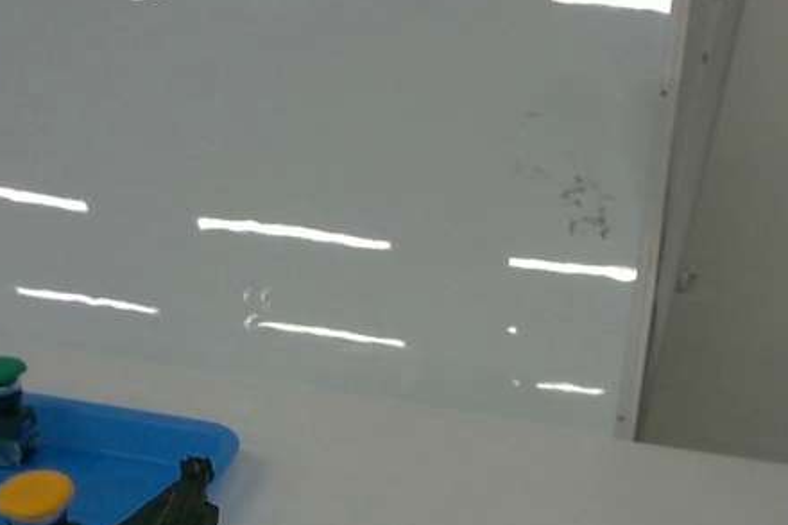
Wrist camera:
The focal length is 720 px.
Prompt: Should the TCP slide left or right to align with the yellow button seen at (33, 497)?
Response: Easy: left.

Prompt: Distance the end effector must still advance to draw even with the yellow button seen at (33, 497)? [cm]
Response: Roughly 20.4 cm.

